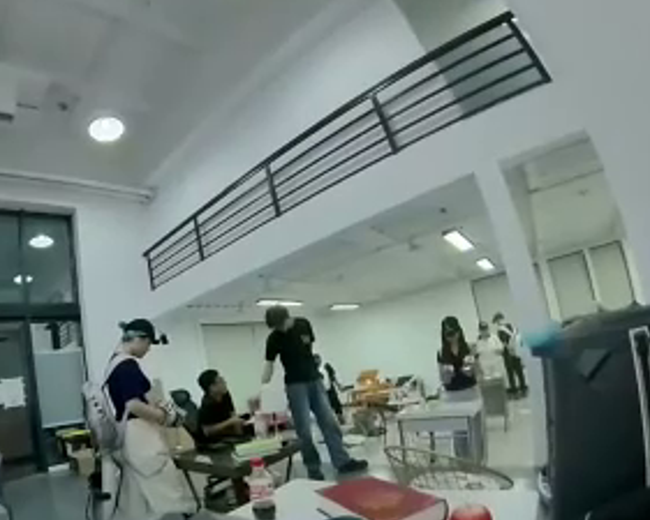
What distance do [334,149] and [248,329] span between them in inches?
180.63

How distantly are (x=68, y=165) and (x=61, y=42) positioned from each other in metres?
2.23

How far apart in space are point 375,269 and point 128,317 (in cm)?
414.0

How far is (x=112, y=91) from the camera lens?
4514 mm

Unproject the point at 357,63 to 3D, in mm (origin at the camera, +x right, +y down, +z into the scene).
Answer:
(464, -2188, 4035)

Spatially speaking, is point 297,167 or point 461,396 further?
point 297,167

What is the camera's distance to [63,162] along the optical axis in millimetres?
4883

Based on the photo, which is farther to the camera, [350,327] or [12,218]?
[350,327]

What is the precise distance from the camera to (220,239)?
16.002 feet

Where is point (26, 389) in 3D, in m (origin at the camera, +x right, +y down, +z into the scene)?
(-4.330, 1.795, 3.628)

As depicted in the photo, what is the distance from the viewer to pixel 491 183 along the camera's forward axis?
2994mm

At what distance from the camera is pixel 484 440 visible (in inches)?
123.11

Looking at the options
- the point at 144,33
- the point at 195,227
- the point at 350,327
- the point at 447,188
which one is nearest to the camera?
the point at 447,188

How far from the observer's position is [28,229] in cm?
452.7

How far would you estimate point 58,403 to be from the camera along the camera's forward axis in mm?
3962

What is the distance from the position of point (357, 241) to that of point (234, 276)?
1591 mm

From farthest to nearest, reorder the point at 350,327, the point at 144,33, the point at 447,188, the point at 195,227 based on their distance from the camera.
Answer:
the point at 350,327
the point at 195,227
the point at 144,33
the point at 447,188

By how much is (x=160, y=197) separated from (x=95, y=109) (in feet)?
6.29

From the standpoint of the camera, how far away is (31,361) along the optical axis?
3826mm

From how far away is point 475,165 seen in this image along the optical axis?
3.08 meters

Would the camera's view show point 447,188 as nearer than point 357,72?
Yes

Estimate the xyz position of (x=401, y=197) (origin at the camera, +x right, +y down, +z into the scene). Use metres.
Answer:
(0.694, -0.565, 3.423)

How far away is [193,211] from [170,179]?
1096 mm
